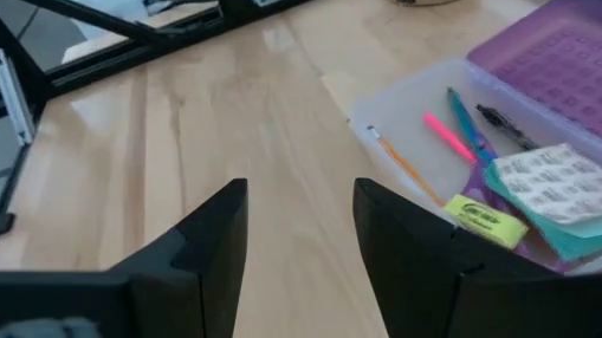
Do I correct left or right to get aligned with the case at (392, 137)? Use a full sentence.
To center on the case at (392, 137), the arm must translate right.
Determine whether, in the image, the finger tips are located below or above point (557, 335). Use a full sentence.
The finger tips appear above point (557, 335) in the image.
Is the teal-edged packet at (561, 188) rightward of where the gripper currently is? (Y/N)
Y
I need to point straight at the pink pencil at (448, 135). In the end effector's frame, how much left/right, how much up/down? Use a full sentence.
Aligning the claw with the pink pencil at (448, 135) in the tool frame takes 15.9cm right and 7.4cm down.
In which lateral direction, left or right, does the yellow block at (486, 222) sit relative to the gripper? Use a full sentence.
To bring the tool in line with the yellow block at (486, 222), nudge it right.
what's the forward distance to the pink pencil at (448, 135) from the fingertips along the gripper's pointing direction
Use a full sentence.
Counting only the direction the gripper points, the pink pencil at (448, 135) is ahead of the jaw tips by 22.9cm.
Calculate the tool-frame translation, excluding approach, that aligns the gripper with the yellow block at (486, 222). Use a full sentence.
The alignment correction needed for the yellow block at (486, 222) in the tool frame is 14.3cm right and 9.8cm down.
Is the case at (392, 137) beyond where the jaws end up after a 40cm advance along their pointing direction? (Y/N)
N
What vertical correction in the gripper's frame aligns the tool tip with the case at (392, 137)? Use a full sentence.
The TCP, moving up or down in the gripper's frame to center on the case at (392, 137), needs to go 8.5cm down.
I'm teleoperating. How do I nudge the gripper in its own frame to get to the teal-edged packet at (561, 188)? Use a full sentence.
Measured from the fingertips in gripper coordinates, the teal-edged packet at (561, 188) lies 19.7cm right, 7.7cm down and 13.7cm forward.
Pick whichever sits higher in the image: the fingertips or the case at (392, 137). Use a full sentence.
In the image, the case at (392, 137) appears higher than the fingertips.
